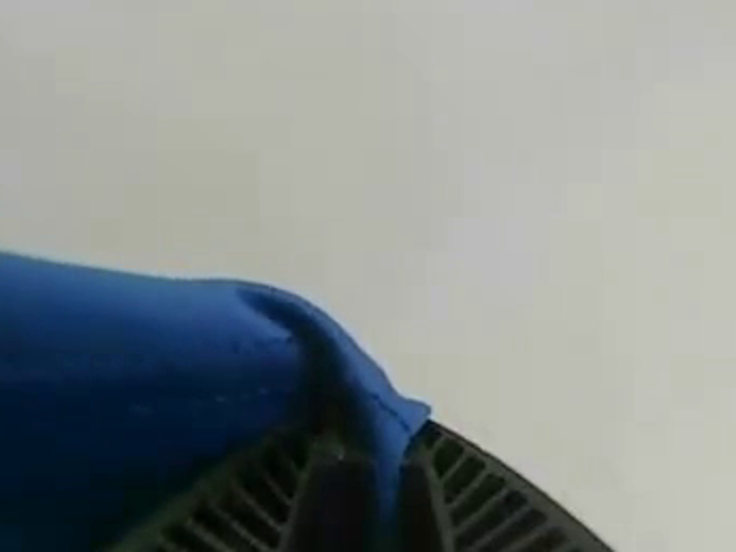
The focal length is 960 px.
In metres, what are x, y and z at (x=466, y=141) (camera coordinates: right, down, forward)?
(0.040, -0.054, 0.385)

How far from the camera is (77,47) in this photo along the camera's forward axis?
0.358m

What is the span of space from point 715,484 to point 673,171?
133 millimetres

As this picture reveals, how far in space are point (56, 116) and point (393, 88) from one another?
0.410 ft

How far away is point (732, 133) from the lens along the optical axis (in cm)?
40.5

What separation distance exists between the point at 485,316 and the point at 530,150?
7.1cm

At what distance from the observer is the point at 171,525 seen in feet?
0.342

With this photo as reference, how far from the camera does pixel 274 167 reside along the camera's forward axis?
370 mm

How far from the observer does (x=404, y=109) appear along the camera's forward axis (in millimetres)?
381

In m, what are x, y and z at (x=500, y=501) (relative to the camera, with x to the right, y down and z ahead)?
(0.015, 0.026, 0.109)

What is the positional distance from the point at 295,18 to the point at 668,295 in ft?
0.623

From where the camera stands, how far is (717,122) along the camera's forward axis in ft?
1.327

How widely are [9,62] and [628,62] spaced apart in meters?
0.242

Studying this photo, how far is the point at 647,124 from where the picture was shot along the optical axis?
39.9cm

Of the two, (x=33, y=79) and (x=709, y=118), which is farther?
(x=709, y=118)

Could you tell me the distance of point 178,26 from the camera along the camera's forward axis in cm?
36.5

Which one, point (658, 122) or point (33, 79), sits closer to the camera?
point (33, 79)

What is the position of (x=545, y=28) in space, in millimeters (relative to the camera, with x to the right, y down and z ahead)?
(74, -103, 394)

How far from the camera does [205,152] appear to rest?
1.197 ft

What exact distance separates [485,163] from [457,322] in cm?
6.6
